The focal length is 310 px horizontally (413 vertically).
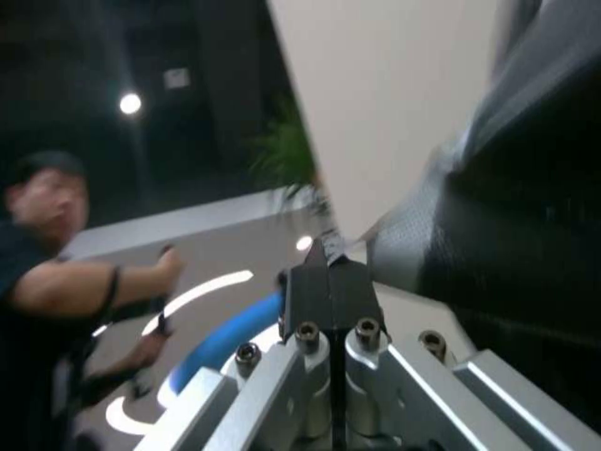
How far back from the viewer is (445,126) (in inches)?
14.29

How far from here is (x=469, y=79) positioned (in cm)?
31.3
